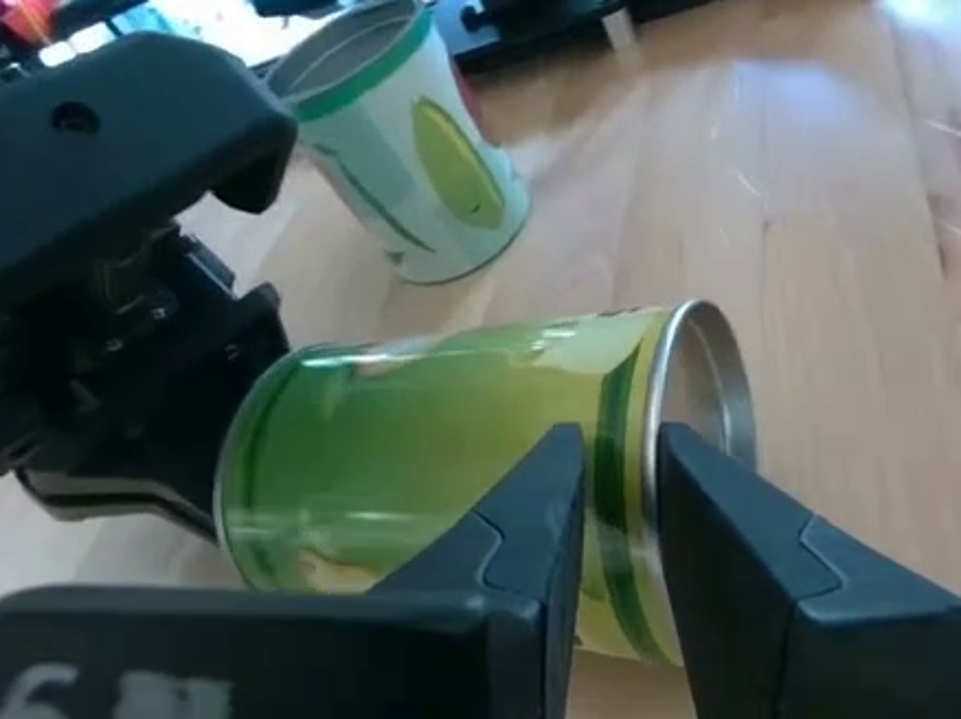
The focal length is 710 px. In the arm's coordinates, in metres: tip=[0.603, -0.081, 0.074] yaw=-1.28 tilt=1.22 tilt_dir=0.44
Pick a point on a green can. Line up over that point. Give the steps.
Green can: at (380, 432)
Spot straight below the gripper: (615, 455)
Offset right in the image ≈ -0.044 m
Offset up in the image ≈ 0.016 m
Image right, in the arm's axes = (cos(yaw), sin(yaw)) = (cos(-1.28), sin(-1.28)) = (0.287, -0.958)
Image up, in the arm's axes = (-sin(yaw), cos(yaw)) = (0.958, 0.287)
Move = offset right × image right + offset up × image up = -0.044 × (0.287, -0.958) + 0.016 × (0.958, 0.287) = (0.003, 0.047) m
Goal = tip + move = (0.603, -0.081) + (0.003, 0.047) = (0.606, -0.034) m
Distance to move = √(0.003² + 0.047²) = 0.047 m
Already lined up (within 0.02 m)? 0.047 ≥ 0.02, so no
